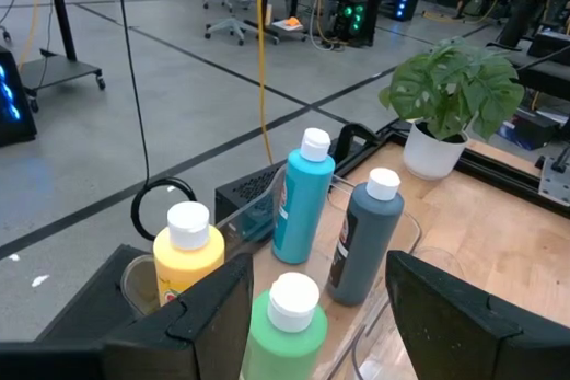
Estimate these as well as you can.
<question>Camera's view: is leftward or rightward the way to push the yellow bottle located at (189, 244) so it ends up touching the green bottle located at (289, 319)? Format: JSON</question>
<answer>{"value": "rightward"}</answer>
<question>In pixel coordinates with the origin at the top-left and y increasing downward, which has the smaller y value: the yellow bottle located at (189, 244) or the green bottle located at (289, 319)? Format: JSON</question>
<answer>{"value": "the yellow bottle"}</answer>
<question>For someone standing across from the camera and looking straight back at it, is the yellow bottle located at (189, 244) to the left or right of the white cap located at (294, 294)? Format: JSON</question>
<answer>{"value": "right"}</answer>
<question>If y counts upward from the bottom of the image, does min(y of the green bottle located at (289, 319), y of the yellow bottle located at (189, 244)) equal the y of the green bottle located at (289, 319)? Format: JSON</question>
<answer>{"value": "yes"}</answer>
